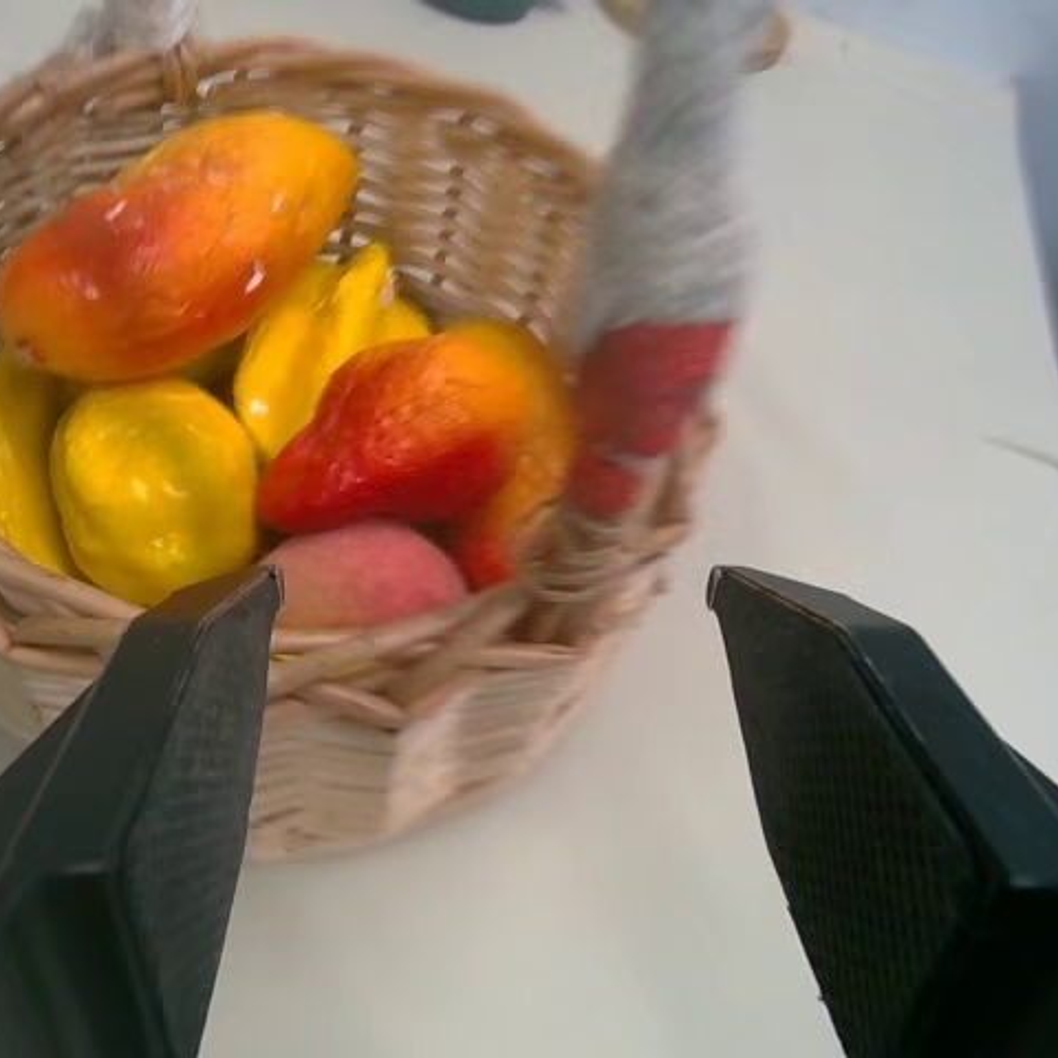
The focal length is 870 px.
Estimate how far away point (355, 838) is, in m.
0.20
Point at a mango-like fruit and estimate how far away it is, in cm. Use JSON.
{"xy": [170, 241], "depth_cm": 20.4}
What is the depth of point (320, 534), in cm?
20.7
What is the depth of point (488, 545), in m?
0.21
